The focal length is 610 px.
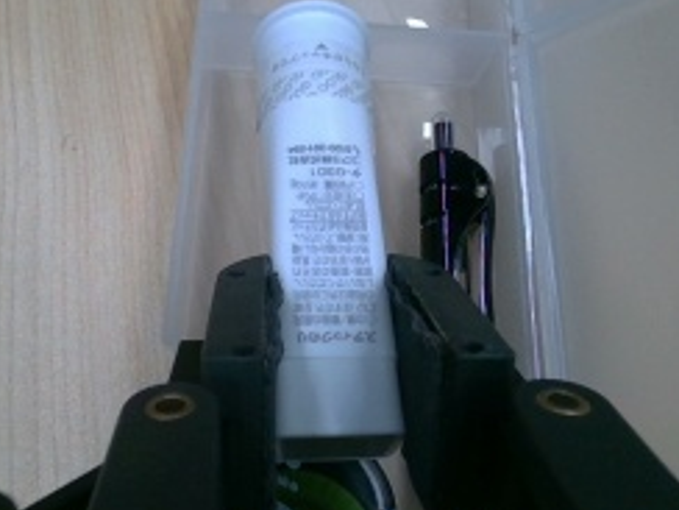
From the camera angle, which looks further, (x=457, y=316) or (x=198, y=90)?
(x=198, y=90)

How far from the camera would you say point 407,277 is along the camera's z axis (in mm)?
94

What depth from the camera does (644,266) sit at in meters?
0.149

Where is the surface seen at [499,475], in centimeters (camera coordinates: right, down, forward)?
(2.0, 2.7, 7.7)

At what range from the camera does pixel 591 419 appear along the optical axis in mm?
71

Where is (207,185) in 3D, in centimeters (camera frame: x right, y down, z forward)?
(-3.1, -1.6, 14.0)

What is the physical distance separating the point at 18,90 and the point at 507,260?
0.408 feet

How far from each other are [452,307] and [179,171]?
0.266 ft

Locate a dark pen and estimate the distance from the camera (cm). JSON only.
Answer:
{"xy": [452, 215], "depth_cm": 13.5}

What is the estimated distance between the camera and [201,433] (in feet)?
0.214

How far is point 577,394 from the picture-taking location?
0.075 metres

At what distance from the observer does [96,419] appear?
121mm

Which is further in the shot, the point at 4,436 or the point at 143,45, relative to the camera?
the point at 143,45

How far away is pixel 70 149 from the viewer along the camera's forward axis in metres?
0.138

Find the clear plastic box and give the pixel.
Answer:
(221,137)

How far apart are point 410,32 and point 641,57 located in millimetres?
64

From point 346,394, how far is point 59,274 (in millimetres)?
78

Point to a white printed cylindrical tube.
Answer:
(321, 207)

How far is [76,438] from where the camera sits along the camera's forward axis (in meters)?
0.119
